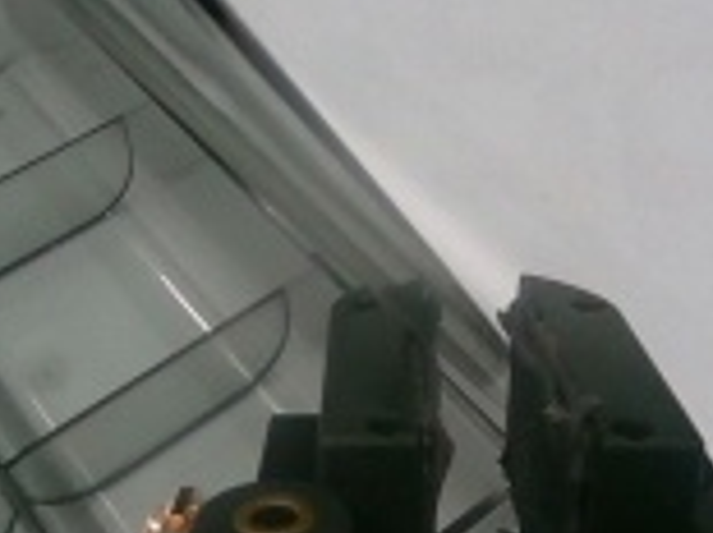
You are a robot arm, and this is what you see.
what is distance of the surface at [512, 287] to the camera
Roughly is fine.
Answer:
9 in
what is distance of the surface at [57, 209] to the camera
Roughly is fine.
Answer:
9 in
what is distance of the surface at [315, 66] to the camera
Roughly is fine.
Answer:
10 in
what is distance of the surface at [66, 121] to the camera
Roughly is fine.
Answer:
10 in
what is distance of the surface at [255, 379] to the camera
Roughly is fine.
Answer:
8 in
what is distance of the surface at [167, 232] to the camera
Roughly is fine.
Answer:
9 in
